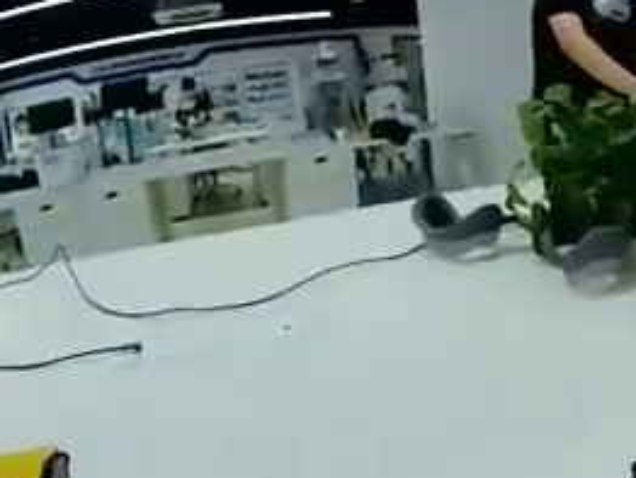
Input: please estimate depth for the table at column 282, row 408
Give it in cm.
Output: 48 centimeters from the camera.
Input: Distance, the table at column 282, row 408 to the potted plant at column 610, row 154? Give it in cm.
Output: Close to 55 centimeters.
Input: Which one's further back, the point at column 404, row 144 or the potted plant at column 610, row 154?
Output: The point at column 404, row 144 lies farther out.
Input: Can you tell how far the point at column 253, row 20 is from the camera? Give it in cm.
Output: Depth: 521 centimeters.
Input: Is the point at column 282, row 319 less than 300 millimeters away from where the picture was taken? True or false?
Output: False
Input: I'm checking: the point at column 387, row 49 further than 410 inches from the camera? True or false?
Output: False
